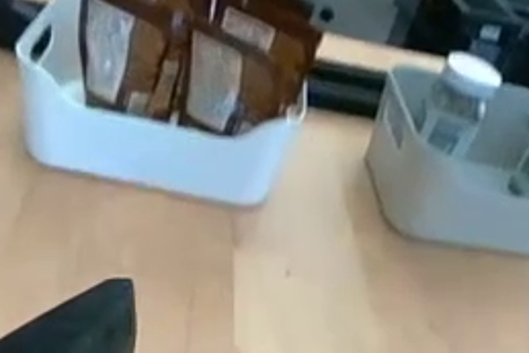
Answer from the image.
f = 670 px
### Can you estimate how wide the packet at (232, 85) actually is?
approx. 6.6 centimetres

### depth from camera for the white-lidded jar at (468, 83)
approx. 49.2 centimetres

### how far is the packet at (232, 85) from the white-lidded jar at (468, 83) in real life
approx. 17.9 centimetres

